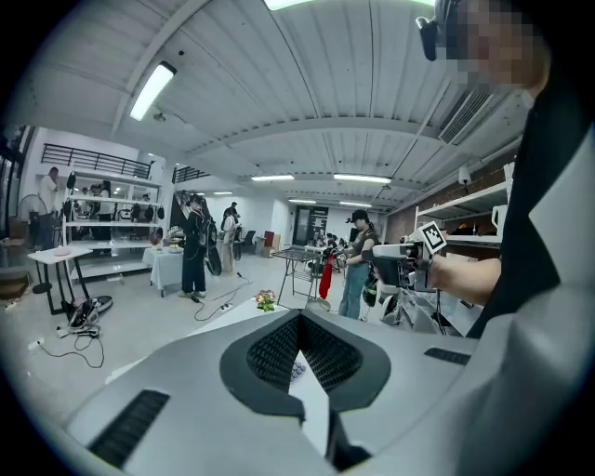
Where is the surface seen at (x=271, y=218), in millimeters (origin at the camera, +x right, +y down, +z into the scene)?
(-984, -797, 5044)

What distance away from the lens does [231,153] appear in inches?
117.51

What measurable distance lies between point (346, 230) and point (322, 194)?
1.560 m

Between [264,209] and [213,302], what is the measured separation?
3852mm

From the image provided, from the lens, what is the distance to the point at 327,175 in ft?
12.198

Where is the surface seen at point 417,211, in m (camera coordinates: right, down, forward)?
(2.361, -0.576, 2.239)

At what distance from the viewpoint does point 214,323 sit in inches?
20.57

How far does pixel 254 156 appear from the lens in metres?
3.129

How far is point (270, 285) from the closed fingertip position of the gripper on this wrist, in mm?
2988

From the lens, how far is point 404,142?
1727 mm

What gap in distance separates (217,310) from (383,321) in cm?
253.2

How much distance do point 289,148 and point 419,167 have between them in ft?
9.449

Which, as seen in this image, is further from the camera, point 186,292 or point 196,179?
point 196,179

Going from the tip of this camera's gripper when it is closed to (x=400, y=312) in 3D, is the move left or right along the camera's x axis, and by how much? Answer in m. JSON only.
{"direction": "right", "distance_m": 1.547}

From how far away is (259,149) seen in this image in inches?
109.38

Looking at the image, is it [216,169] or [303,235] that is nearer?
[216,169]

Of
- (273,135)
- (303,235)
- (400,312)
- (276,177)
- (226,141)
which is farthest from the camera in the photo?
(303,235)

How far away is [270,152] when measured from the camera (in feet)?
9.480

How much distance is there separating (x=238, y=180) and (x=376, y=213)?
5322 millimetres

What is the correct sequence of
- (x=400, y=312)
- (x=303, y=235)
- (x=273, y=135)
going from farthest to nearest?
(x=303, y=235), (x=273, y=135), (x=400, y=312)

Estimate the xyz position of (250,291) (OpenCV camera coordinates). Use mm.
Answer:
(-893, 962, 2490)

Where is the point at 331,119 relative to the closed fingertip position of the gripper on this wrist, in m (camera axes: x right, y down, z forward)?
(0.479, -1.816, 1.524)

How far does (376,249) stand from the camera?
0.930ft

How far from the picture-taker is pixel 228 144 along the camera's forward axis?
2.281 meters

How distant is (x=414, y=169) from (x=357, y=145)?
60.70 inches

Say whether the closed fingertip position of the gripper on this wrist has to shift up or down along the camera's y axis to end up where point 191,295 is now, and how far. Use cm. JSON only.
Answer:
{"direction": "down", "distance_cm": 82.5}

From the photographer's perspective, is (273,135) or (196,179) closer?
(273,135)
